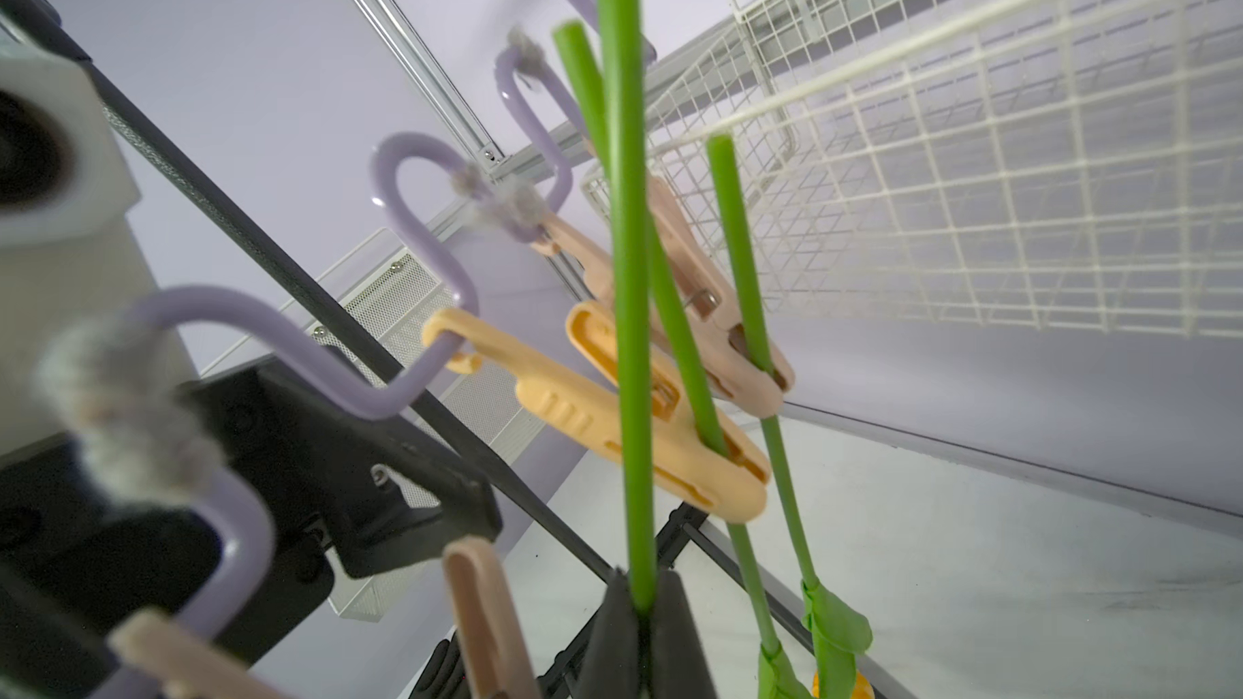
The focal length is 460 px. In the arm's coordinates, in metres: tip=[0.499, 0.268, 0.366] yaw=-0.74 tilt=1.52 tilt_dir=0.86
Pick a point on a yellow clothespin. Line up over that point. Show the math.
Yellow clothespin: pixel (580, 418)
Spot straight below the gripper: below the picture
Gap right in the picture ≈ 0.006 m
Gap up in the picture ≈ 0.015 m
Picture right, in the arm's axes = (cos(yaw), sin(yaw)) = (cos(-0.74), sin(-0.74)) = (0.738, -0.674)
Picture up, in the arm's axes = (-sin(yaw), cos(yaw)) = (0.674, 0.738)
Move = gap right × picture right + gap up × picture up = 0.006 × (0.738, -0.674) + 0.015 × (0.674, 0.738) = (0.015, 0.007) m
New position = tip + move = (0.499, 0.268) + (0.015, 0.007) = (0.514, 0.275) m
Length of the move = √(0.015² + 0.007²) = 0.017 m
Lined up before the move (within 0.02 m)? 0.017 < 0.02, so yes
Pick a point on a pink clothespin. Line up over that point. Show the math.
Pink clothespin: pixel (722, 364)
Spot straight below the gripper: below the picture
Gap right in the picture ≈ 0.033 m
Gap up in the picture ≈ 0.030 m
Picture right, in the arm's axes = (cos(yaw), sin(yaw)) = (cos(-0.74), sin(-0.74)) = (0.738, -0.674)
Picture up, in the arm's axes = (-sin(yaw), cos(yaw)) = (0.674, 0.738)
Move = gap right × picture right + gap up × picture up = 0.033 × (0.738, -0.674) + 0.030 × (0.674, 0.738) = (0.045, 0.000) m
New position = tip + move = (0.499, 0.268) + (0.045, 0.000) = (0.544, 0.268) m
Length of the move = √(0.045² + 0.000²) = 0.045 m
Lined up before the move (within 0.02 m)? 0.045 ≥ 0.02, so no
